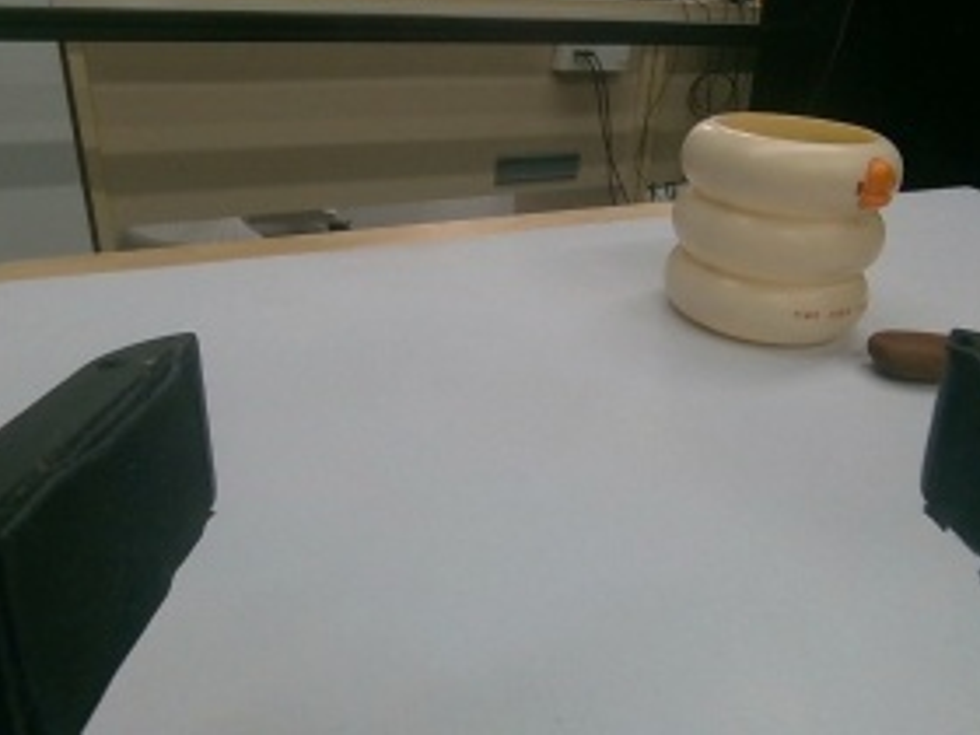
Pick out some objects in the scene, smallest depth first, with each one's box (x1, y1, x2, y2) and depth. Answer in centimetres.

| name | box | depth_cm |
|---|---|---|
| cream ribbed cup | [665, 112, 903, 343] | 34.8 |
| white power socket | [553, 46, 630, 74] | 162.3 |

